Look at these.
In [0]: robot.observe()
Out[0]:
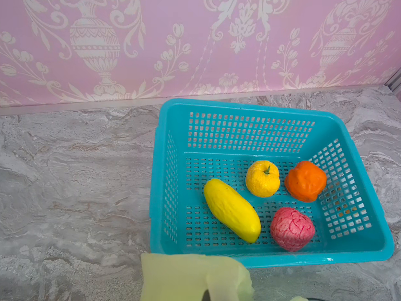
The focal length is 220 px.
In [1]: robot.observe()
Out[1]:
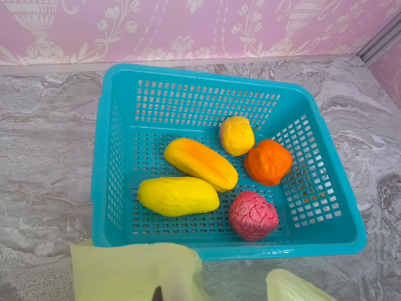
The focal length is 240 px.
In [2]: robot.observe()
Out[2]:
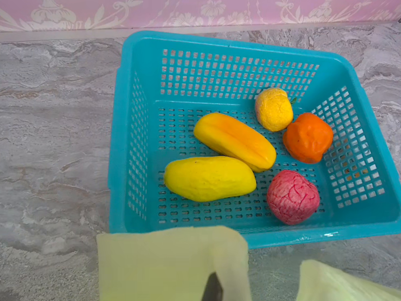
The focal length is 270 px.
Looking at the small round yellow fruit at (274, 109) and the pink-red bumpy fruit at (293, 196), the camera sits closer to the pink-red bumpy fruit.
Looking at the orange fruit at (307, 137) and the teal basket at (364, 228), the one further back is the orange fruit.
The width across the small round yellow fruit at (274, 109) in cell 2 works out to 6 cm.
